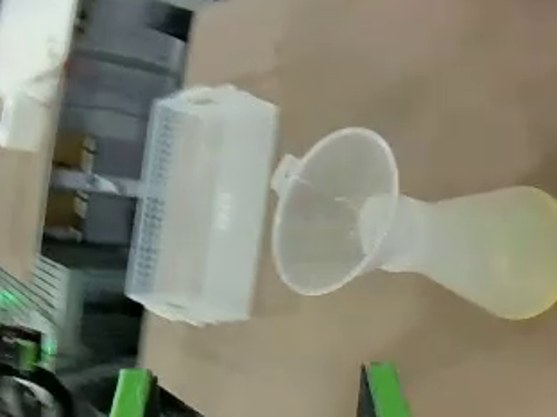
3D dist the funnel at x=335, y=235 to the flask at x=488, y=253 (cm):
10
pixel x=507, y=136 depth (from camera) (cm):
52
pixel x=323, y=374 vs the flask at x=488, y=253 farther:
pixel x=323, y=374
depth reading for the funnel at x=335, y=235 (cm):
41
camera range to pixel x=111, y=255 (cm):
232
